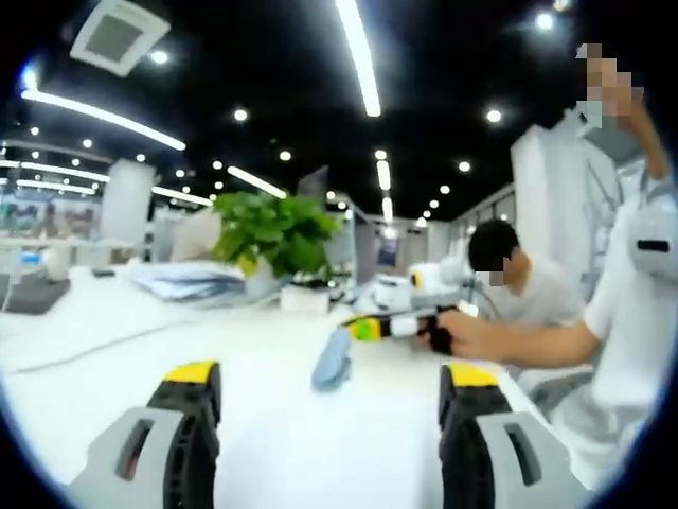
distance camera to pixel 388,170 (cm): 435.8
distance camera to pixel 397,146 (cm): 339.7
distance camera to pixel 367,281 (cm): 72.1
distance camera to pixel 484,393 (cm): 7.0
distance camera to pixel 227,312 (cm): 39.2
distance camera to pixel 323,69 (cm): 183.1
